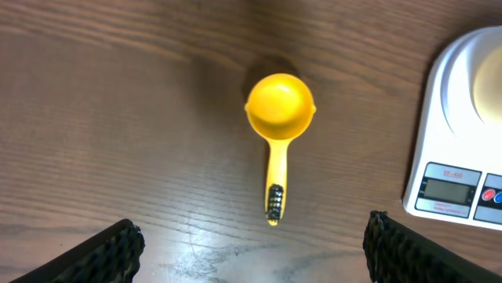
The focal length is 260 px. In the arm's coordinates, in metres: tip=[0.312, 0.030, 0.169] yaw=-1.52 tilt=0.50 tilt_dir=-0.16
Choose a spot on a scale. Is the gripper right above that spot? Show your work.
Scale: at (453, 189)
Going straight down, the gripper lands at: (233, 178)
Error right in the image ≈ 0.239 m
Error up in the image ≈ -0.010 m
Image right, in the arm's axes = (cos(yaw), sin(yaw)) = (cos(-1.52), sin(-1.52)) = (0.051, -0.999)
Image up, in the arm's axes = (-sin(yaw), cos(yaw)) = (0.999, 0.051)
Move = error right × image right + error up × image up = 0.239 × (0.051, -0.999) + (-0.010) × (0.999, 0.051) = (0.002, -0.239) m
Target = tip + move = (0.312, 0.030) + (0.002, -0.239) = (0.314, -0.209) m
Distance to move = √(0.002² + (-0.239)²) = 0.239 m
Lined up (within 0.02 m)? 0.239 ≥ 0.02, so no
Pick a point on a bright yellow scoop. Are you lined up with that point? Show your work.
Bright yellow scoop: at (279, 108)
Going straight down, the gripper lands at: (233, 178)
Error right in the image ≈ 0.047 m
Error up in the image ≈ 0.073 m
Image right, in the arm's axes = (cos(yaw), sin(yaw)) = (cos(-1.52), sin(-1.52)) = (0.051, -0.999)
Image up, in the arm's axes = (-sin(yaw), cos(yaw)) = (0.999, 0.051)
Move = error right × image right + error up × image up = 0.047 × (0.051, -0.999) + 0.073 × (0.999, 0.051) = (0.075, -0.043) m
Target = tip + move = (0.312, 0.030) + (0.075, -0.043) = (0.387, -0.013) m
Distance to move = √(0.075² + (-0.043)²) = 0.086 m
Lined up (within 0.02 m)? 0.086 ≥ 0.02, so no
